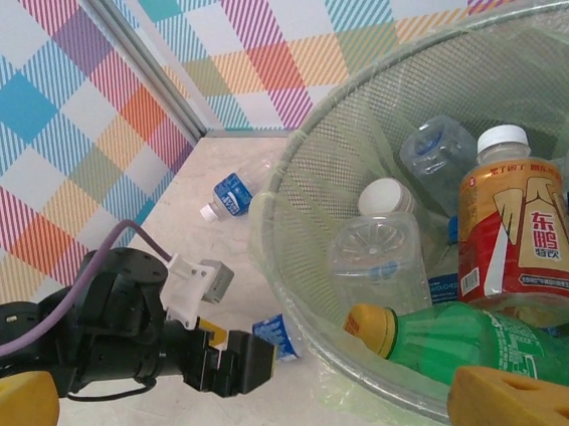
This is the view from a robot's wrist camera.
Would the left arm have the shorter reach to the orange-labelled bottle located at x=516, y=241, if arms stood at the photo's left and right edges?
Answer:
no
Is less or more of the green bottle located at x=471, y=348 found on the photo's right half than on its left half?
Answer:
more
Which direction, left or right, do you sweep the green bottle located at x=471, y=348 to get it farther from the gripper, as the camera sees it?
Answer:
right
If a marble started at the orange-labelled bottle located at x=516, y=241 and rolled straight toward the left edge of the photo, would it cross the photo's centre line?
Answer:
yes
